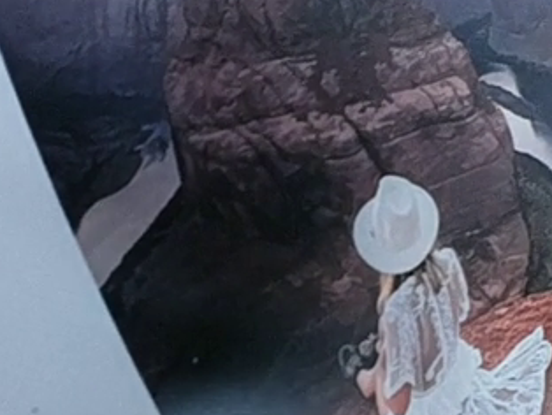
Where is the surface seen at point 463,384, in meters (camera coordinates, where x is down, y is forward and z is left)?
(0.046, 0.149, -0.050)

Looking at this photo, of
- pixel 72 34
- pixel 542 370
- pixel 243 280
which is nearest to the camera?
pixel 72 34

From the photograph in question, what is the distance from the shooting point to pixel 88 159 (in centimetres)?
9.3

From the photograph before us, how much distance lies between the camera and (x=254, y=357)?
11.3 cm

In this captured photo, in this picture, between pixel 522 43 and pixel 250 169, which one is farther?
pixel 522 43

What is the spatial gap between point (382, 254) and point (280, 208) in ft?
0.093

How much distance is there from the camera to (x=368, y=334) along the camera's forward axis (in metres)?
0.128

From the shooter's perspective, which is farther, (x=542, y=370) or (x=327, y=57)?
(x=542, y=370)

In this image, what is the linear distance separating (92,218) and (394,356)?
7.6 centimetres

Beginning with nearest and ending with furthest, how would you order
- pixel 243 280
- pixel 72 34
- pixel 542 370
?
pixel 72 34 → pixel 243 280 → pixel 542 370

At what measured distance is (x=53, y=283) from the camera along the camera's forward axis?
0.090m

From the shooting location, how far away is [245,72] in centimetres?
10.7

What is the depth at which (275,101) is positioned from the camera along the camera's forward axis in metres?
0.111

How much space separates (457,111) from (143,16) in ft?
0.255

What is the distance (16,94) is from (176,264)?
0.039 m

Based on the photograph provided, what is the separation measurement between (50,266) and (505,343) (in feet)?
0.406

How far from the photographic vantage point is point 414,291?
13.5cm

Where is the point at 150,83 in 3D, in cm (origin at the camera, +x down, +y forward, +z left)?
(-2.1, 9.8, 2.1)

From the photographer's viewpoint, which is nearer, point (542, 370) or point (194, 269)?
point (194, 269)

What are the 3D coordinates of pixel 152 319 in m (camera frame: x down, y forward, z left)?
(0.019, 0.101, 0.021)

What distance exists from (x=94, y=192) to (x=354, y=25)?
62mm

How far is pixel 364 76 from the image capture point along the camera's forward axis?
4.79 inches

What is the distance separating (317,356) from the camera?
4.76 inches
